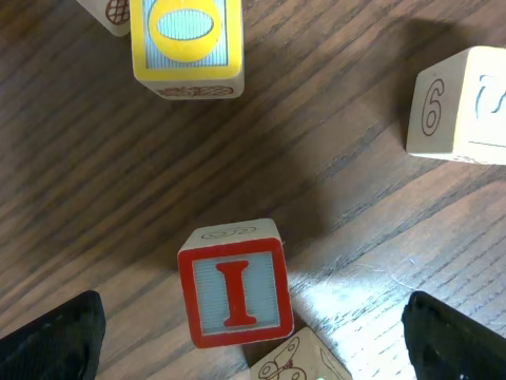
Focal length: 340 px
To withdraw sideways from the cube at pixel 186,31, should the gripper move to the left or to the right? Answer: right
Are the fingertips left or right of the block at pixel 490,103 from this viewpoint? Answer: left
Assuming the cube at pixel 186,31 stays put, should the block at pixel 490,103 be carried down or up in the picture to reach it? Answer: up
In the direction the gripper is pointing, would moving 1 cm leave the fingertips short of the block at pixel 490,103? Answer: Yes.
